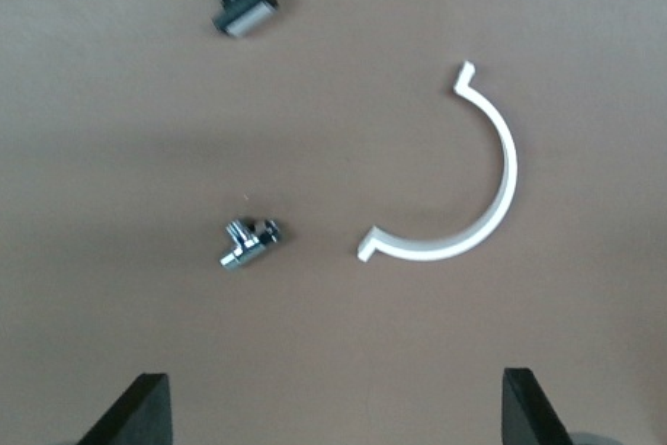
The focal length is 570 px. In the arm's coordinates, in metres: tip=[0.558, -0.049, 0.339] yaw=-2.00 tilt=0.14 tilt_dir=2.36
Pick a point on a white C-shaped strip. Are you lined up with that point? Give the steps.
White C-shaped strip: at (414, 250)
Where the gripper would land: (382, 155)
Error right in the image ≈ 0.029 m
Error up in the image ≈ -0.086 m
Image right, in the arm's axes = (cos(yaw), sin(yaw)) = (cos(-2.00), sin(-2.00)) = (-0.416, -0.909)
Image up, in the arm's axes = (-sin(yaw), cos(yaw)) = (0.909, -0.416)
Move = error right × image right + error up × image up = 0.029 × (-0.416, -0.909) + (-0.086) × (0.909, -0.416) = (-0.090, 0.009) m
Goal = tip + move = (0.558, -0.049) + (-0.090, 0.009) = (0.468, -0.040) m
Distance to move = √((-0.090)² + 0.009²) = 0.090 m
Lined up (within 0.02 m)? 0.090 ≥ 0.02, so no
